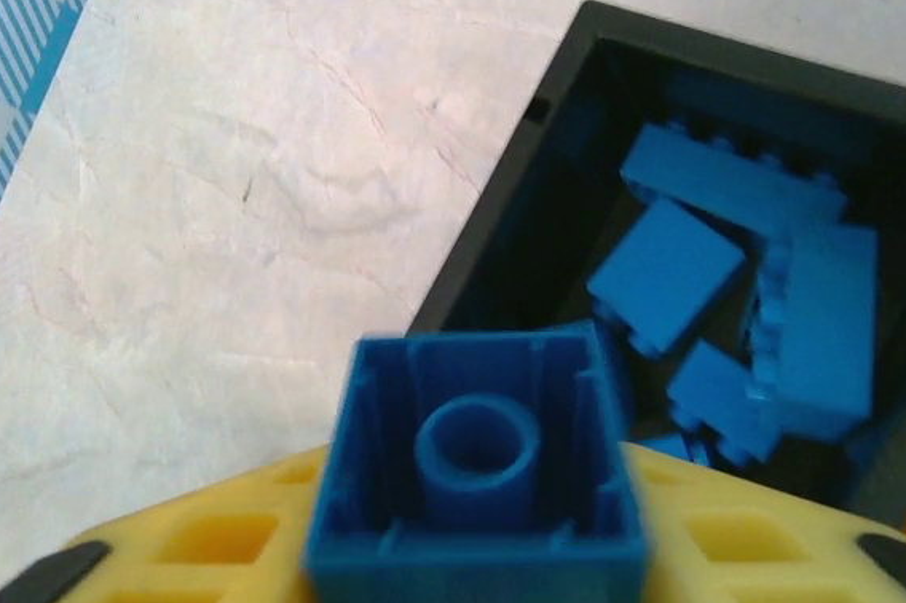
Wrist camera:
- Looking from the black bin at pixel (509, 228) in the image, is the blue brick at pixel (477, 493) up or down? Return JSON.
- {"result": "down"}
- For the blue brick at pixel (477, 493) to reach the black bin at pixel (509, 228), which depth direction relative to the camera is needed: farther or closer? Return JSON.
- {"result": "farther"}
